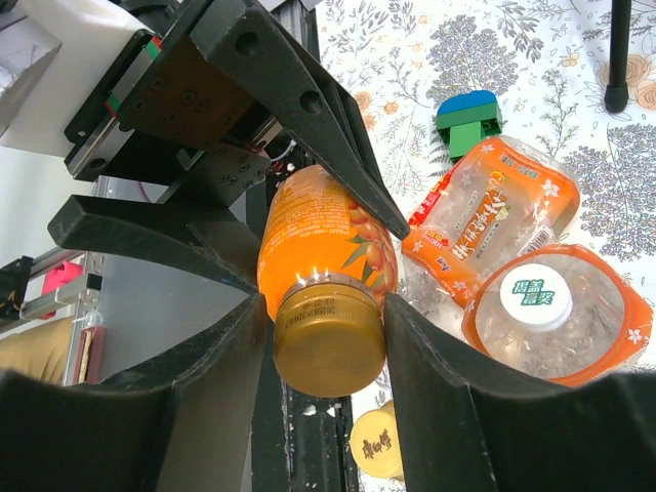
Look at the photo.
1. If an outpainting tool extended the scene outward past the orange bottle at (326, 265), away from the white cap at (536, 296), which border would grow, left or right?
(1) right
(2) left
(2) left
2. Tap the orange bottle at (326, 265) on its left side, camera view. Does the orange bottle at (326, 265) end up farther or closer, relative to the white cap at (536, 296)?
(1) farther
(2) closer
(2) closer
